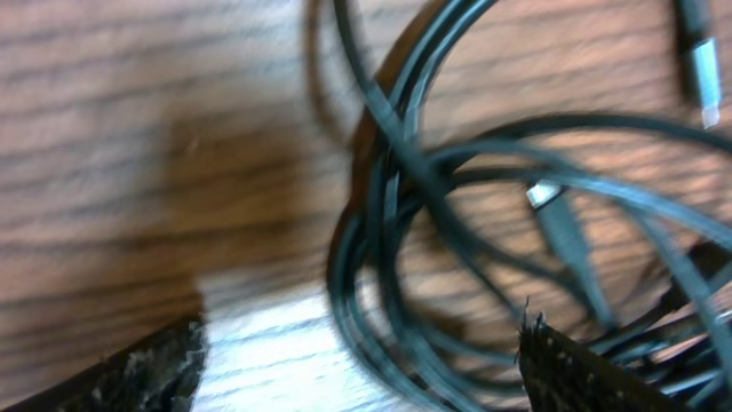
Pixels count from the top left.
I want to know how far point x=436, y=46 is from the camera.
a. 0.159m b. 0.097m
b.
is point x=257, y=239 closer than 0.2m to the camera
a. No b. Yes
b.
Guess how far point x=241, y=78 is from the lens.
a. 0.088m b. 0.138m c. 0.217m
a.
